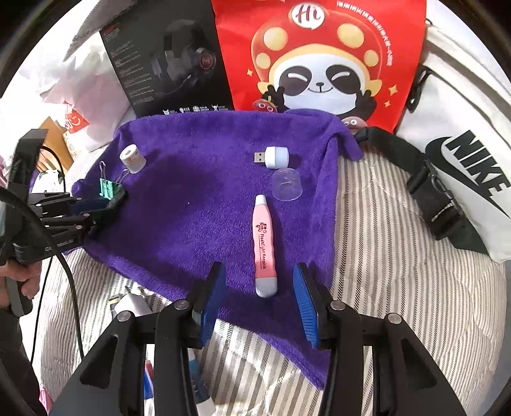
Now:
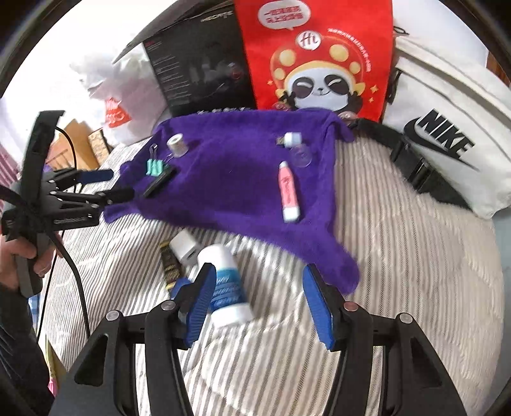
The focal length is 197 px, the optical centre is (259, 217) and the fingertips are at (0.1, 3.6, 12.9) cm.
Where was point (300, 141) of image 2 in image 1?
[287, 162]
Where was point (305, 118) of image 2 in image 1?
[296, 124]
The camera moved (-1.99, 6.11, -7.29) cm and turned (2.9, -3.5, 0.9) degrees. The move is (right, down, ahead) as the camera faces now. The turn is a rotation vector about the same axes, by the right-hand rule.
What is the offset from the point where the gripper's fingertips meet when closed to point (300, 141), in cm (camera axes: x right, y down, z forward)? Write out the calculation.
In image 1: (287, 162)
Lens distortion: too large to triangulate
Depth by eye ≈ 26.1 cm
Right of the camera ≈ 5.8 cm
Down from the camera ≈ -10.7 cm
Offset = (right, down, depth) - fingertips = (5.8, -10.7, 26.1) - (0.1, 3.6, 12.9) = (5.7, -14.3, 13.2) cm
Is that point where the fingertips would close? no
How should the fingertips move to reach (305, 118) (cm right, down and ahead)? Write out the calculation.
In image 1: (296, 124)
Lens distortion: too large to triangulate
Depth by eye ≈ 27.5 cm
Right of the camera ≈ 7.1 cm
Down from the camera ≈ -15.4 cm
Offset = (right, down, depth) - fingertips = (7.1, -15.4, 27.5) - (0.1, 3.6, 12.9) = (7.0, -19.0, 14.6) cm
Is that point where the fingertips would close? no
